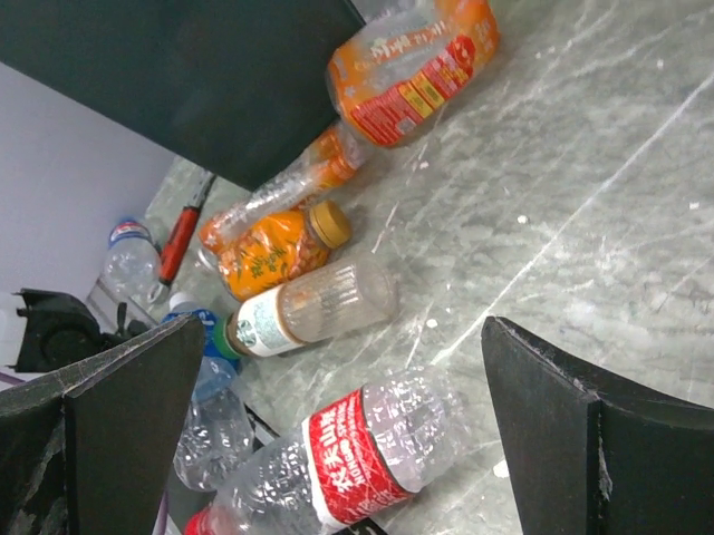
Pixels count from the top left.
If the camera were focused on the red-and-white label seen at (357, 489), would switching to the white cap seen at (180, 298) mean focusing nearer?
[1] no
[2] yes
1
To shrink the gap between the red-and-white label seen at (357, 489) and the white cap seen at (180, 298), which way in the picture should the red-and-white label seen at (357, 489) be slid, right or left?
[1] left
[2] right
1
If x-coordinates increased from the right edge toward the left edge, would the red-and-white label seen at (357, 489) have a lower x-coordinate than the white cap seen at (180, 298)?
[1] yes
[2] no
1
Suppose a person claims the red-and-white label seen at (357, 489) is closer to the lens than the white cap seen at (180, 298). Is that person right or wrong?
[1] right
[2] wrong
1
